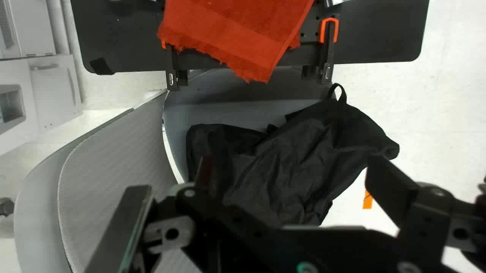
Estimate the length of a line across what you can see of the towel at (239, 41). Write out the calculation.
Physical size ≈ 22.5 cm
Edges: (161, 41), (299, 41)
Size in the image = 299 - 161 = 138 px
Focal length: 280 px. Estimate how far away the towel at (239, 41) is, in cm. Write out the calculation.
Distance from the camera = focal length × physical size / size in the image = 280 × 22.5 / 138 = 45.7 cm
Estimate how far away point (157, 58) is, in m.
0.49
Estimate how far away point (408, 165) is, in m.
1.40
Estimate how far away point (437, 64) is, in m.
1.24
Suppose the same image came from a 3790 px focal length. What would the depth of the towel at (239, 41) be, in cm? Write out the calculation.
Distance from the camera = focal length × physical size / size in the image = 3790 × 22.5 / 138 = 617.9 cm
